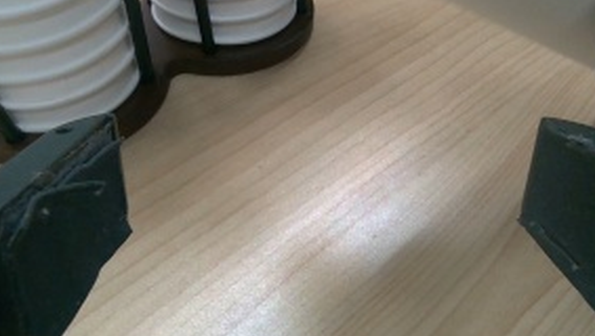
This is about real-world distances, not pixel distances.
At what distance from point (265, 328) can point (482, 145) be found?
0.135 meters

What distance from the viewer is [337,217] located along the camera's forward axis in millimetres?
195

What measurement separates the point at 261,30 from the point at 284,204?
4.08 inches

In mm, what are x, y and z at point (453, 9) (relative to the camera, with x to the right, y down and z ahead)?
(104, -106, 300)

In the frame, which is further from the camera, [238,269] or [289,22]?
[289,22]

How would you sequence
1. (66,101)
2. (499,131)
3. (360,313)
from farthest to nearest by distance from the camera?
(499,131)
(66,101)
(360,313)

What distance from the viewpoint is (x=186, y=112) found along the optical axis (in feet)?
0.760

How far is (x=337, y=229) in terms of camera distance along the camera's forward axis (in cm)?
19.1

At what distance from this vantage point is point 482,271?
7.12 inches

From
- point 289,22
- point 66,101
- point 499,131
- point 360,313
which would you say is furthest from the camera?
point 289,22

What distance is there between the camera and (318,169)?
8.30 inches

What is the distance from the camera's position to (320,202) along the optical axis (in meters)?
0.199

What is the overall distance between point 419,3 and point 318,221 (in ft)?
0.619

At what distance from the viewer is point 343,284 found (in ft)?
0.579

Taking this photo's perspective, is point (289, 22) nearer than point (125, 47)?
No

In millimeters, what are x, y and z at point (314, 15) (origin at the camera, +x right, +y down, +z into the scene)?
(11, -99, 290)

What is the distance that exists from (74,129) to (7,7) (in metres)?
0.105

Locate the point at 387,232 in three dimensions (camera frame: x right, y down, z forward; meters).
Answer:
(0.038, 0.026, 0.191)

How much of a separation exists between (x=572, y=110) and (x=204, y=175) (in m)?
0.195

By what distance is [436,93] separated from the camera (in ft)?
0.806

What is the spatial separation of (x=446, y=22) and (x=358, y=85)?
3.52 inches

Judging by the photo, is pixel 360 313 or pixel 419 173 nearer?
pixel 360 313

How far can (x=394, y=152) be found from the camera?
0.718 feet
